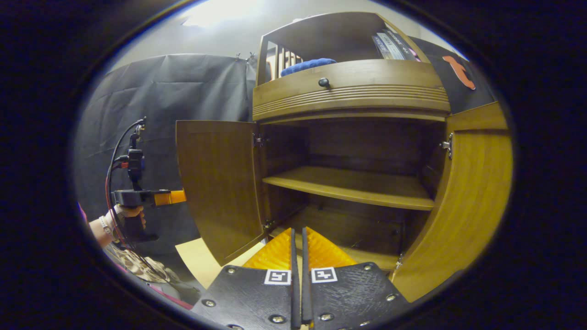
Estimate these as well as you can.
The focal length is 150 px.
| the surface at (329, 159) camera distance (m) | 0.613 |
| measured depth of the surface at (173, 117) (m) | 0.557 |
| shoe cabinet (x, y) | (348, 137) |
